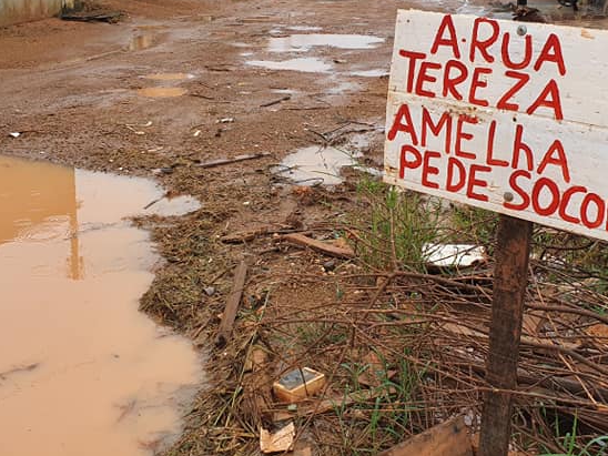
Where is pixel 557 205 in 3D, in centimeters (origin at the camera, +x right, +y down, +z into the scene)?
(70, -6, 223)

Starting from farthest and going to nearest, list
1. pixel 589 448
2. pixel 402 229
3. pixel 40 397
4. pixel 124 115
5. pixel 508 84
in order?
pixel 124 115
pixel 402 229
pixel 40 397
pixel 589 448
pixel 508 84

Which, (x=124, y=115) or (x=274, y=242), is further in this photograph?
(x=124, y=115)

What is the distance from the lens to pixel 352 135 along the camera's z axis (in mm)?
7561

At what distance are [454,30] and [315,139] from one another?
517 cm

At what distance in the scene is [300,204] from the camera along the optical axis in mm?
5590

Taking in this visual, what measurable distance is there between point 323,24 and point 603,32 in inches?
662

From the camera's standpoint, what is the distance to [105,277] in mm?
4643

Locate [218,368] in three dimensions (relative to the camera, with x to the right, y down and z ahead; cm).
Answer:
(-39, 64, 365)

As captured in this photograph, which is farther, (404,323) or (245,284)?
(245,284)

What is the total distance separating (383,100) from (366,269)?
18.3ft

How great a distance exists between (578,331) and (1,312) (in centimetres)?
289

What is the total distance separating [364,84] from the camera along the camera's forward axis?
33.8ft

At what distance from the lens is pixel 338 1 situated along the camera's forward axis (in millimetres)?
26358

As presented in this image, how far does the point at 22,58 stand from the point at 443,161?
39.0ft

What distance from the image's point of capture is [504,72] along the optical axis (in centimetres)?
224

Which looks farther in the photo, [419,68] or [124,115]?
[124,115]

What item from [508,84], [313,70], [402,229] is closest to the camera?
[508,84]

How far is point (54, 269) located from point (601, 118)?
140 inches

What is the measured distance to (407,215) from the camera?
13.5 feet

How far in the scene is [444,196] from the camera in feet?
8.07

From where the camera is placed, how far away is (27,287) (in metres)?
4.52

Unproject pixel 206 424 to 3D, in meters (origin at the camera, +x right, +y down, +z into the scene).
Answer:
(-0.40, 0.80, 3.26)
